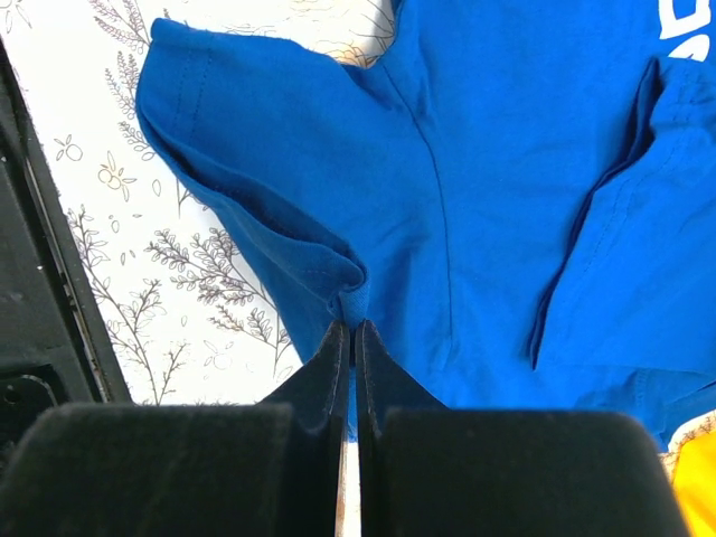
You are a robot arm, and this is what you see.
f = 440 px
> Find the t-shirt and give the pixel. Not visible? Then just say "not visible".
[503, 168]
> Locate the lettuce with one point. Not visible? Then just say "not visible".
not visible
